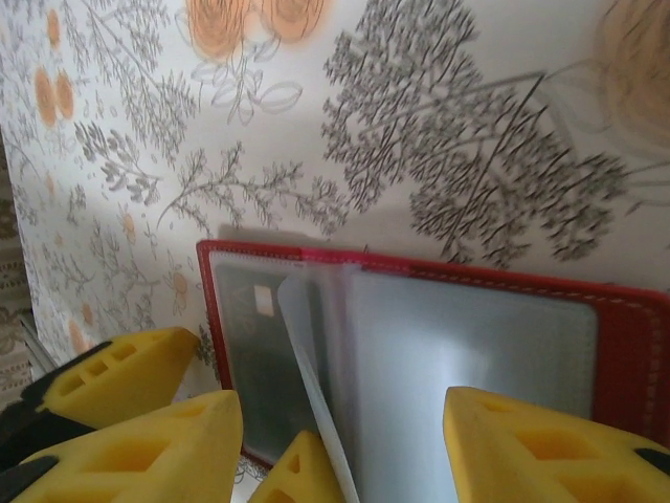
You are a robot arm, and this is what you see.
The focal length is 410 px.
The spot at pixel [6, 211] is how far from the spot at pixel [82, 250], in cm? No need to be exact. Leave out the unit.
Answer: 26
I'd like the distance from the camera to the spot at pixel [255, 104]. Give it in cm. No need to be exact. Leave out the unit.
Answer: 14
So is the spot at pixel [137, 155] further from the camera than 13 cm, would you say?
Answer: Yep
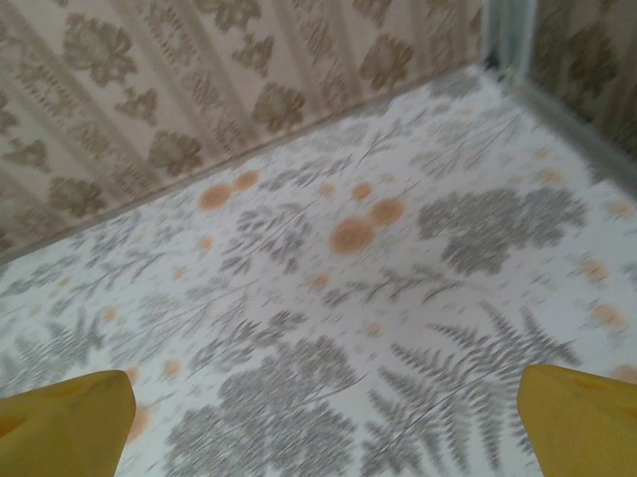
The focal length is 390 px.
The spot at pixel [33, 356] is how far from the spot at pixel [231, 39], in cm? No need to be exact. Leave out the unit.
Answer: 38
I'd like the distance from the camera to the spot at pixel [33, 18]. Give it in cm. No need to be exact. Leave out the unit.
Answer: 35
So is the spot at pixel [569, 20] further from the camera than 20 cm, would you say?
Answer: Yep
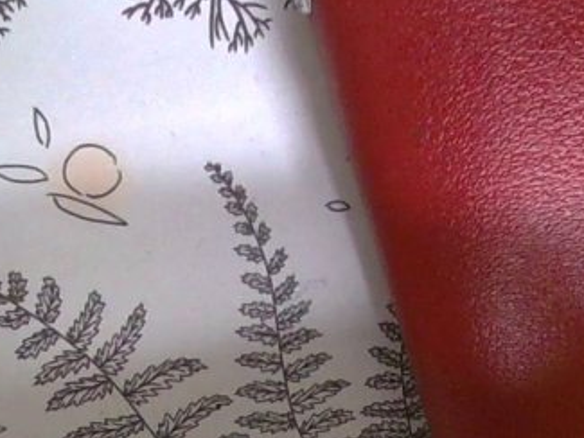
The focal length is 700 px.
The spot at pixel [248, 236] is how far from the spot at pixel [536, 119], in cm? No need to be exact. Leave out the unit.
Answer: 4
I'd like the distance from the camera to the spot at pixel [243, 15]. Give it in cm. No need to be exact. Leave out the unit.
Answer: 10
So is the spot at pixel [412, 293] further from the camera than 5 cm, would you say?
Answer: Yep
